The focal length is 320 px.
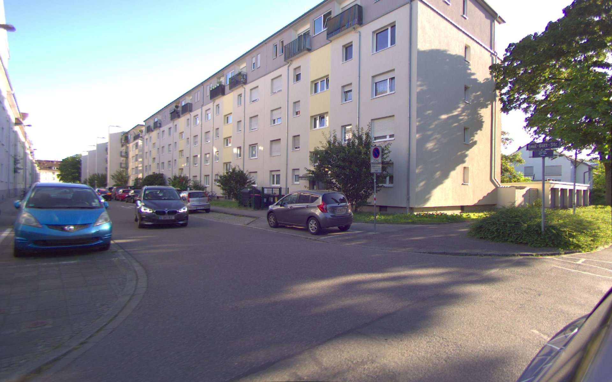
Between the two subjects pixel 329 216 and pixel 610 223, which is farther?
pixel 610 223

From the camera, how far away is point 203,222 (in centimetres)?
1443

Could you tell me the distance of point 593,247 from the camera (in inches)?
347

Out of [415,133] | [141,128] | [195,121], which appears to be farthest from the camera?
[141,128]

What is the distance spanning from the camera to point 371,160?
36.3 ft

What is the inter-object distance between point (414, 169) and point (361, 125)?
15.9 ft

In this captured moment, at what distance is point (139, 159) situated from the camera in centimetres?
7123

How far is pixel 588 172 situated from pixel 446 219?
161 feet

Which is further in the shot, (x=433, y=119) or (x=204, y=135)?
(x=204, y=135)

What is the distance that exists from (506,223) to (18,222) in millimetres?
12539

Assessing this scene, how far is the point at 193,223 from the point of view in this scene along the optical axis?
46.2 feet

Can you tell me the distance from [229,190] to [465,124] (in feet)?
61.4

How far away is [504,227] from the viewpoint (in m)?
9.90

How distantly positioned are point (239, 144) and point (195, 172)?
12.9 metres

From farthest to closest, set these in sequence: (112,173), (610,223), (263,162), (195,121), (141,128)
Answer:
(112,173) > (141,128) > (195,121) > (263,162) > (610,223)

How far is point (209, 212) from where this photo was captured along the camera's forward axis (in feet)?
69.1

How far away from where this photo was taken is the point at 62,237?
20.9 feet

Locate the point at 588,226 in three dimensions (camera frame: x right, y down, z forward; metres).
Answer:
(8.62, 1.12, 9.53)

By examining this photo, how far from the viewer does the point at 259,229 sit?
1258 centimetres

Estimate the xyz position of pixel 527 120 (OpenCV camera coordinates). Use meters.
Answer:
(16.32, -4.63, 22.88)

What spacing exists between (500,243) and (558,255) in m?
1.47

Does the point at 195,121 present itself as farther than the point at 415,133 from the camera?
Yes

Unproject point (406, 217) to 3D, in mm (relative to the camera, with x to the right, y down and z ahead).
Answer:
(4904, 1383, 14809)
